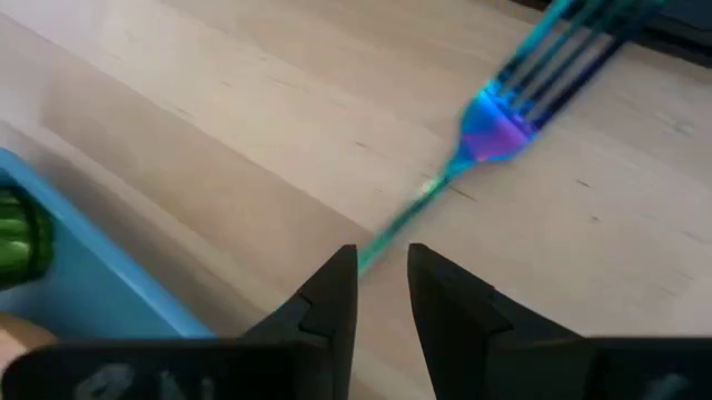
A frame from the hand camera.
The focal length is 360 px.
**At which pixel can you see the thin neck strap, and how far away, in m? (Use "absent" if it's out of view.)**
absent

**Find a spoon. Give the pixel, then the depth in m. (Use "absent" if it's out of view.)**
absent

